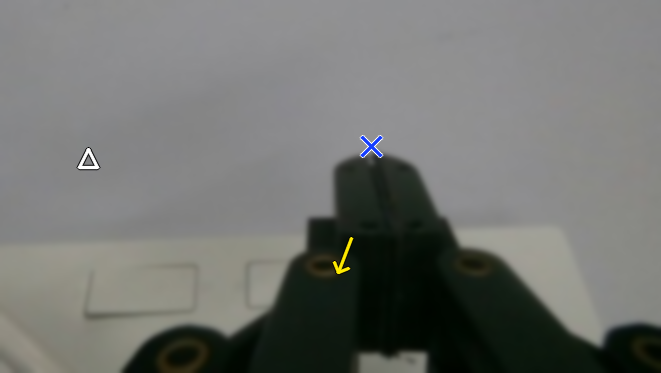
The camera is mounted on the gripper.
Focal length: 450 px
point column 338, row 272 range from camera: 7 centimeters
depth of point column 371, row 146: 20 centimeters
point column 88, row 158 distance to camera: 18 centimeters
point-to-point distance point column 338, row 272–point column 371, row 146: 13 centimeters
